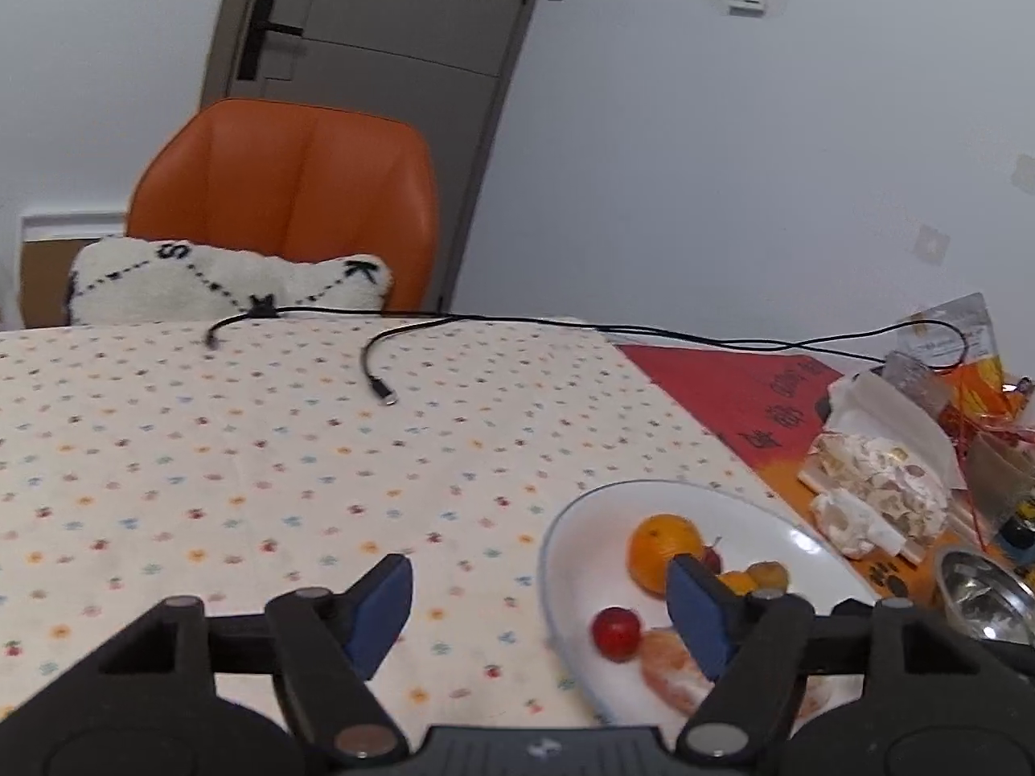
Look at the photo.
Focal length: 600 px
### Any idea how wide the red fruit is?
About 2.4 cm

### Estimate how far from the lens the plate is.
About 30.9 cm

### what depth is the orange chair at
About 80.4 cm

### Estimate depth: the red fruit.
About 26.2 cm

